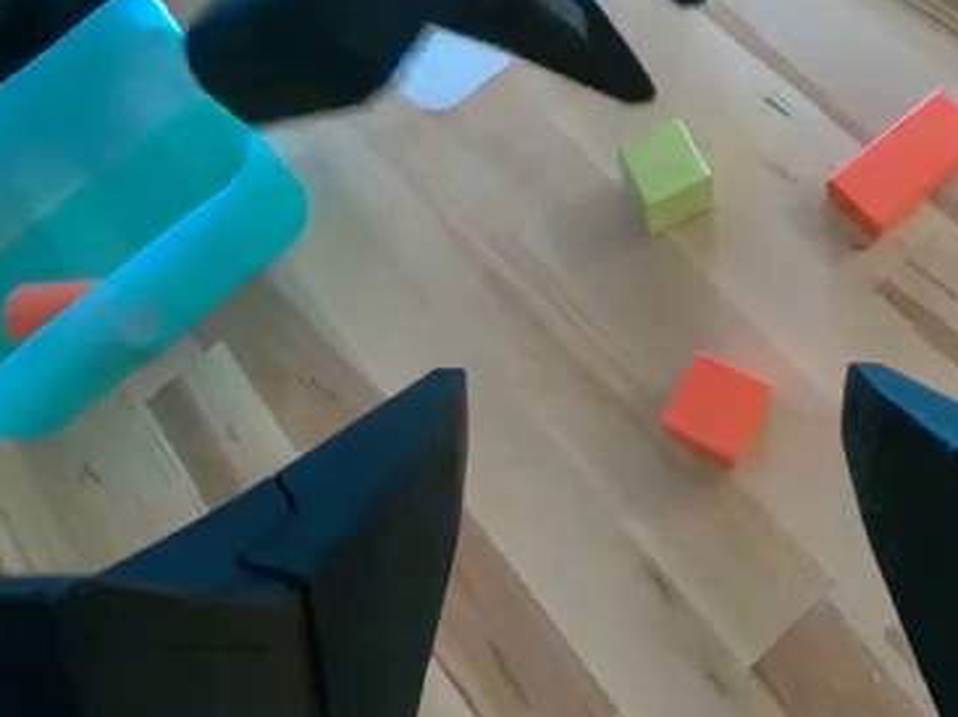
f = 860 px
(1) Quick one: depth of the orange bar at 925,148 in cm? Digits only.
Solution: 34.4
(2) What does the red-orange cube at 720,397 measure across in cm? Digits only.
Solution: 3.2
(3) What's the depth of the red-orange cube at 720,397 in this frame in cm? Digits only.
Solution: 31.0
